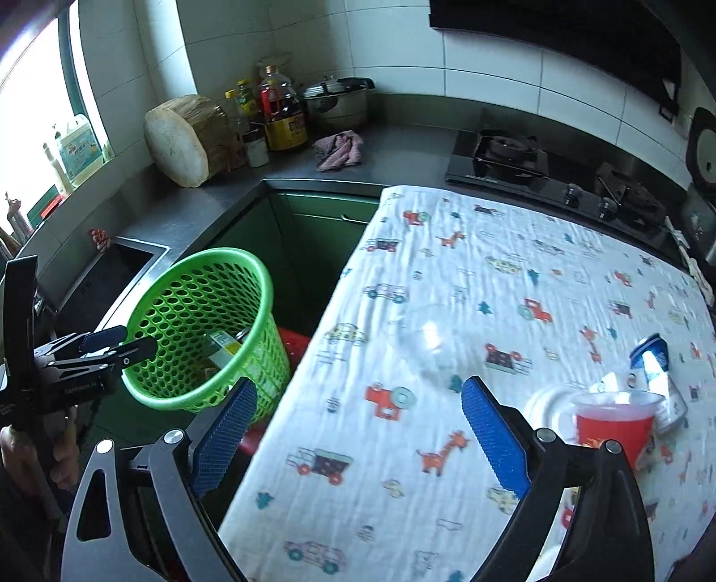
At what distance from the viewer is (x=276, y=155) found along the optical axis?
0.716m

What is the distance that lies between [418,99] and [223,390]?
0.985 metres

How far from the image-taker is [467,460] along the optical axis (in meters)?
0.197

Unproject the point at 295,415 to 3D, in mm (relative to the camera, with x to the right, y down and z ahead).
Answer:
(-58, 105, 241)

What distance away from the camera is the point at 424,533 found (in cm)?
16.1

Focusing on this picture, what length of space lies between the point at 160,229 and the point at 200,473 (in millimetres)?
710

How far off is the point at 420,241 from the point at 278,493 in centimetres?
35.2

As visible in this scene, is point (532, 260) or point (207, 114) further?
point (207, 114)

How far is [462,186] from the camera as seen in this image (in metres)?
0.496

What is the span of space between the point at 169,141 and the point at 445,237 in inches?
30.73

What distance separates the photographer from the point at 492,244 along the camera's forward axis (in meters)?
0.359

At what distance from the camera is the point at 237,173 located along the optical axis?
2.225ft

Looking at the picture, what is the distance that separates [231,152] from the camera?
0.571 metres

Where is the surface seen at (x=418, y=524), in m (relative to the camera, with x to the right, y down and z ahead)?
(0.050, 0.178, 0.168)

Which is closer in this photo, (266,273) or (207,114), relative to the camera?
(266,273)

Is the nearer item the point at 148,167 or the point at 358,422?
the point at 358,422

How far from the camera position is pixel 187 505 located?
0.042 m
